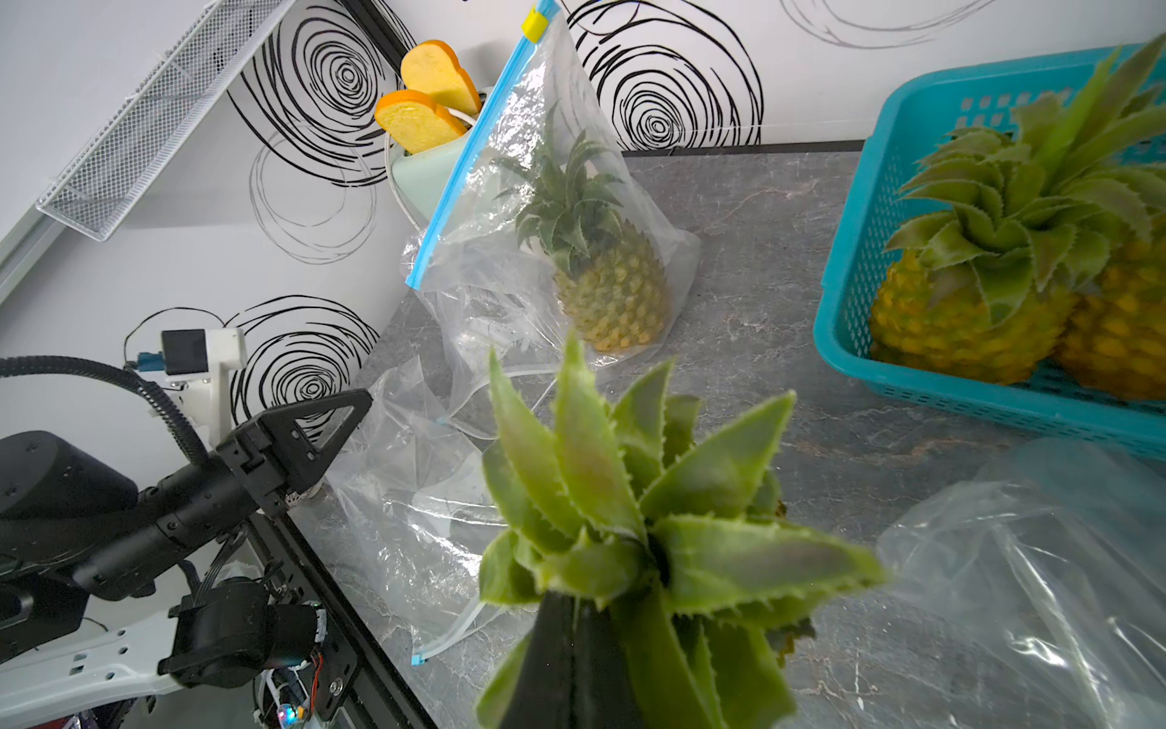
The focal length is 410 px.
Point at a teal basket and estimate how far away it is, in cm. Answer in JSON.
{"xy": [941, 102], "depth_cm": 33.4}
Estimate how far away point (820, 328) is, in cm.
29.3
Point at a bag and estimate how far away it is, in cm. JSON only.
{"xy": [548, 249], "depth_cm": 33.8}
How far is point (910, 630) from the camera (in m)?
0.28
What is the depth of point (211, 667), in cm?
40.3
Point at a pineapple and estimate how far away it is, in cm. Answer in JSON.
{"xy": [978, 294], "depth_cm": 22.9}
